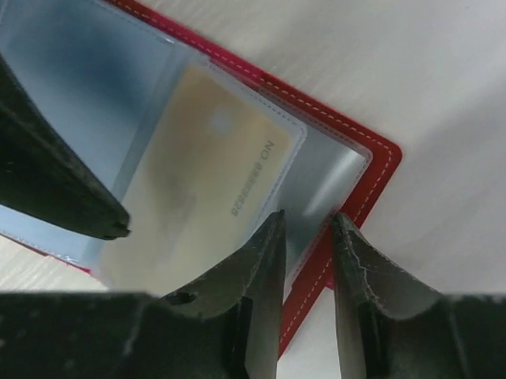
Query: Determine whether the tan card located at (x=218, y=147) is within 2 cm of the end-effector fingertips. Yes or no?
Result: No
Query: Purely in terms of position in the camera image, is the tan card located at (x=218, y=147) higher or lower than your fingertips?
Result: Higher
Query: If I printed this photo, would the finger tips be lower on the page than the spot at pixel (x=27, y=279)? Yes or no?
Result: No
